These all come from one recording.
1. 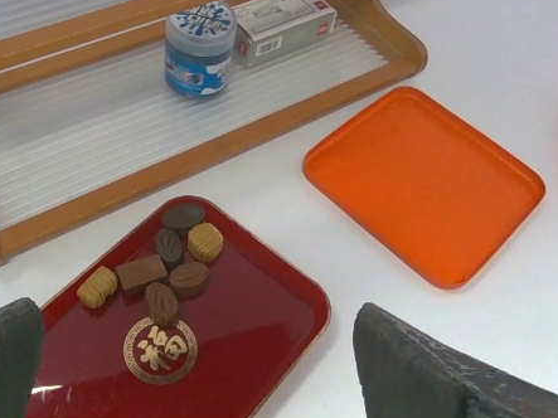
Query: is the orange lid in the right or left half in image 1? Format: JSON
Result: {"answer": "right"}
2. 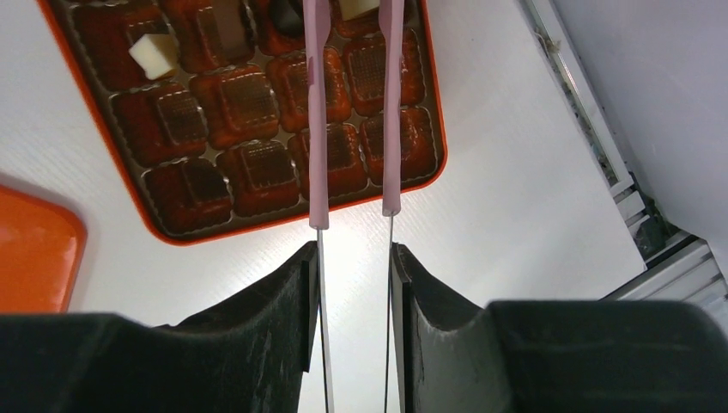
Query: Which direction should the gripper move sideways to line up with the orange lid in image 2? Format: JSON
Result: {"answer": "left"}
